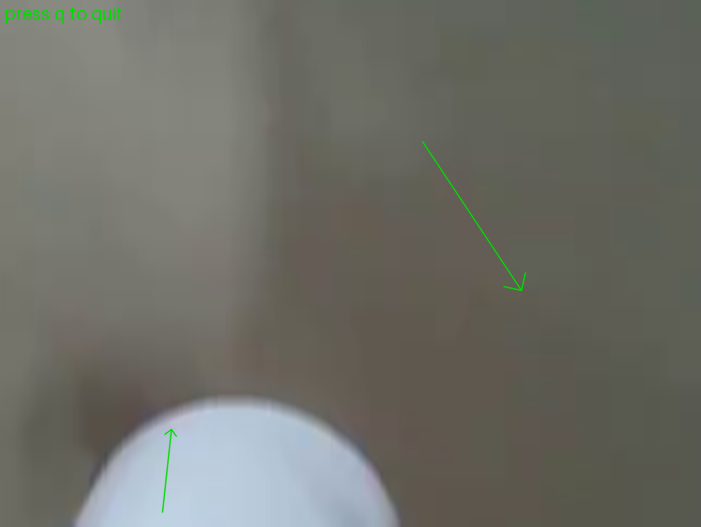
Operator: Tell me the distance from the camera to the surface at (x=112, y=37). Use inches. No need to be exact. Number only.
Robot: 7
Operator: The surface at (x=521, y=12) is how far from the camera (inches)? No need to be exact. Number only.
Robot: 7
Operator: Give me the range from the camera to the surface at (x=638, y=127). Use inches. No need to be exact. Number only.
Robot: 7
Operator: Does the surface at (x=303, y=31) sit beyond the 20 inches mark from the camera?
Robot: no
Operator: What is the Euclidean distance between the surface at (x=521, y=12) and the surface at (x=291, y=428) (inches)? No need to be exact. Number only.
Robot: 4
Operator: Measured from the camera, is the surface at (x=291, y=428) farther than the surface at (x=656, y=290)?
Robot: no
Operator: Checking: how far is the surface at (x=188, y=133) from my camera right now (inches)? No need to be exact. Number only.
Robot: 7
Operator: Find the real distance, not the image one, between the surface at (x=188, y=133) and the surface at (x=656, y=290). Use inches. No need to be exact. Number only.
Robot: 4
